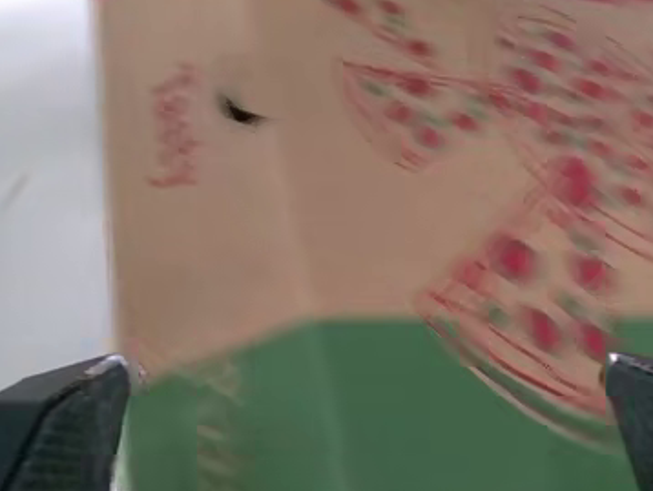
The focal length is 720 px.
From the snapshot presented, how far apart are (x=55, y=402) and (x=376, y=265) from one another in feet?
0.250

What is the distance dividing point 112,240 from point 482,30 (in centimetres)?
11.7

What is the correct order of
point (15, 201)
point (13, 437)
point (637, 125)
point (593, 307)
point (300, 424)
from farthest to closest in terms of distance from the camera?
point (15, 201) → point (637, 125) → point (593, 307) → point (300, 424) → point (13, 437)

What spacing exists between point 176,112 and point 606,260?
0.103m

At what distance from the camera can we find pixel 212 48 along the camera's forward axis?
0.168 m

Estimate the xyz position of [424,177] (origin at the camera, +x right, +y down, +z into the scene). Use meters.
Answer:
(0.021, -0.015, 0.160)

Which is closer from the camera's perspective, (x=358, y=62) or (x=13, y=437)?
(x=13, y=437)

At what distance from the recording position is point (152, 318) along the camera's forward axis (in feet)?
0.469

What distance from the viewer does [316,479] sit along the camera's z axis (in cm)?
11.2

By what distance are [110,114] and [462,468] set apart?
119 mm

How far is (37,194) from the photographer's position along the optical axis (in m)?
0.275

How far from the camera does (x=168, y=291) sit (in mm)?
144

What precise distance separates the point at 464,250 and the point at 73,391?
9.2cm

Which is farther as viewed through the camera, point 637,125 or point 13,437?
point 637,125

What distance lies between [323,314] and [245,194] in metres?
0.033

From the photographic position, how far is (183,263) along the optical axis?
14.5cm

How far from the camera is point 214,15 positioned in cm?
17.3

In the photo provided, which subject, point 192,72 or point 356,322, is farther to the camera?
point 192,72

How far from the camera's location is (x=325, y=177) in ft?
0.488

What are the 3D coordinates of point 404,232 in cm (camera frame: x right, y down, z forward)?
(1.6, -0.2, 14.7)

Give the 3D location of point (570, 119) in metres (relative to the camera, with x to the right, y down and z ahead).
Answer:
(0.064, -0.033, 0.193)

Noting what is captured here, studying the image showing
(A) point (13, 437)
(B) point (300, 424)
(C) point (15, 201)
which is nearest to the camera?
(A) point (13, 437)

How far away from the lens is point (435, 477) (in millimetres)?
114
